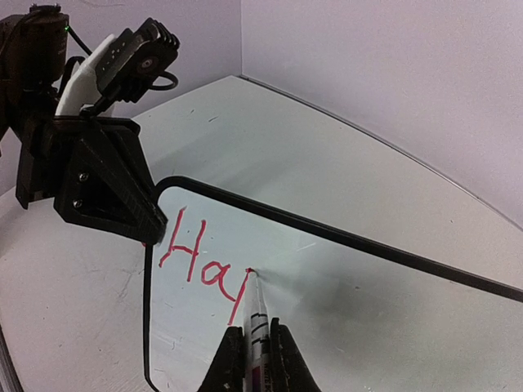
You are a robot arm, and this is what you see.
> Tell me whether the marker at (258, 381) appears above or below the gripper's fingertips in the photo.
Below.
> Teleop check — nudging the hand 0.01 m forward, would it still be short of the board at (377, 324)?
Yep.
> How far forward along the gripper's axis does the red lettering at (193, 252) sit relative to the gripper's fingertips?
Around 0.066 m.
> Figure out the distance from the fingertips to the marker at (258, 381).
Around 0.031 m.
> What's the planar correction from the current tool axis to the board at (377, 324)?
Right 0.060 m and down 0.026 m.
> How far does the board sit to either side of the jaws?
Right 0.060 m.
